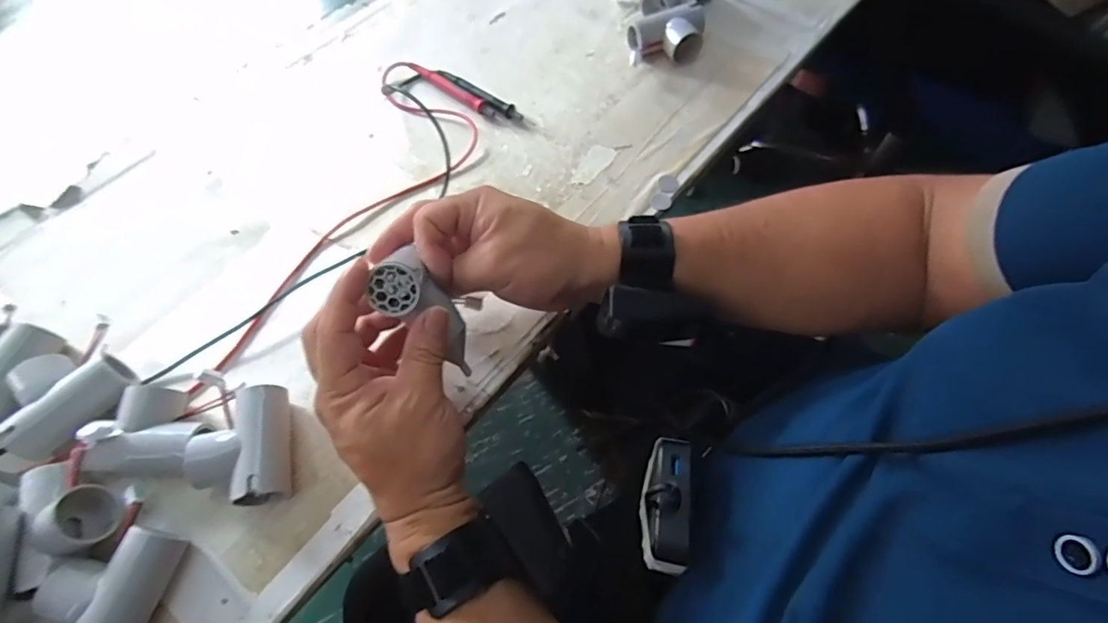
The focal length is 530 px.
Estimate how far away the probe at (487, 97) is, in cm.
52.2
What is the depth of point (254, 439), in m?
0.335
